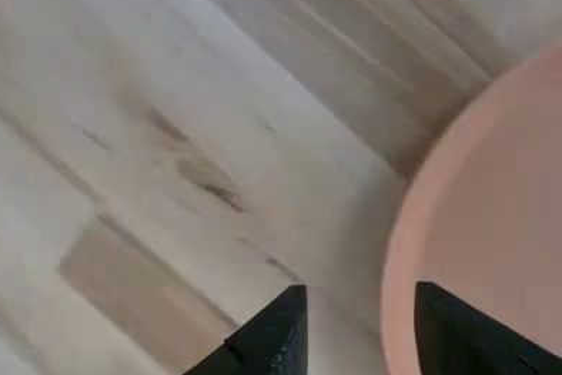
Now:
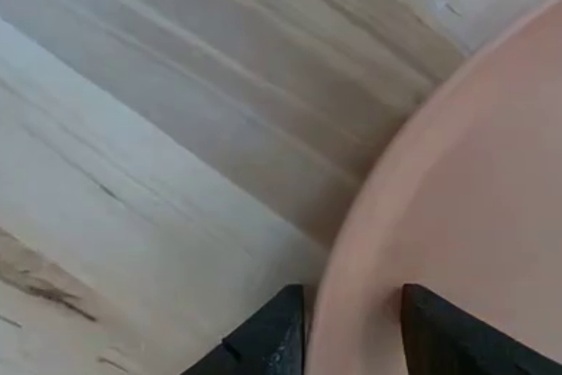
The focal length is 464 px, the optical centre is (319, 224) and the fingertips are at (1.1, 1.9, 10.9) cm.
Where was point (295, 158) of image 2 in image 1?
[391, 116]
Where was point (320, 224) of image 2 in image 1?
[403, 166]
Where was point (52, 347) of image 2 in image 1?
[209, 226]
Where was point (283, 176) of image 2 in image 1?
[381, 127]
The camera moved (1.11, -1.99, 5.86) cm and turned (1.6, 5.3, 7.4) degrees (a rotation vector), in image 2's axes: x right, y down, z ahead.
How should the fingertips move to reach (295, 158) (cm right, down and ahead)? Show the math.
In image 1: (391, 116)
Lens distortion: small
Without the rotation = (391, 116) rotated by (-1.6, -5.3, -7.4) degrees = (334, 125)
Parallax in x = 334 - 295 = 39 px
Pixels from centre = 334 - 319 = 15 px
Depth = (focal length * move right - pixels from centre * move ahead) / parallax = (464 * 1.11 - 15 * 5.86) / 39 = (515.04 - 87.9) / 39 = 427.14 / 39 = 11.0 cm
Right of the camera = (x - centre x) * depth / focal length = (295 - 319) * 11.0 / 464 = -0.6 cm
Down from the camera = (y - centre y) * depth / focal length = (158 - 224) * 11.0 / 464 = -1.6 cm
From the fingertips = (right, down, depth) - fingertips = (-0.6, -1.6, 11.0) - (1.1, 1.9, 10.9) = (-1.7, -3.5, 0.1) cm
Between the fingers? no
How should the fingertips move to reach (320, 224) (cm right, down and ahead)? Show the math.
In image 1: (403, 166)
Lens distortion: small
Without the rotation = (403, 166) rotated by (-1.6, -5.3, -7.4) degrees = (352, 172)
Parallax in y = 172 - 224 = -52 px
Pixels from centre = 172 - 224 = -52 px
Depth = (focal length * move down - pixels from centre * move ahead) / parallax = (464 * (-1.99) - (-52) * 5.86) / (-52) = (-923.36 - (-304.72)) / (-52) = -618.64 / (-52) = 11.9 cm
Right of the camera = (x - centre x) * depth / focal length = (320 - 319) * 11.9 / 464 = 0.0 cm
Down from the camera = (y - centre y) * depth / focal length = (224 - 224) * 11.9 / 464 = 0.0 cm
From the fingertips = (right, down, depth) - fingertips = (0.0, 0.0, 11.9) - (1.1, 1.9, 10.9) = (-1.1, -1.9, 1.0) cm
Between the fingers? no
